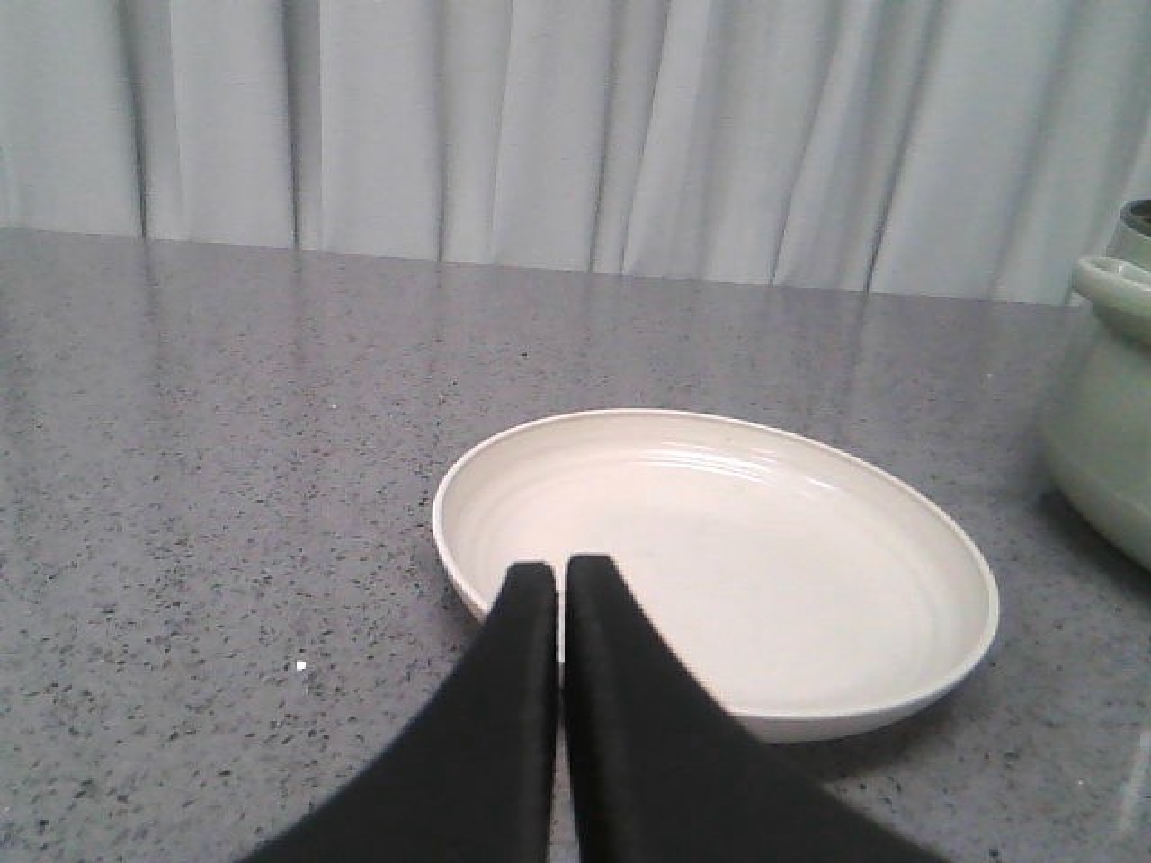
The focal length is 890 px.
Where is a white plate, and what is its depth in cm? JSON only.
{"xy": [813, 588], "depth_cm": 32.7}
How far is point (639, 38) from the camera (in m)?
0.709
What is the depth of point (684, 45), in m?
0.685
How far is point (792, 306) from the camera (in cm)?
71.1
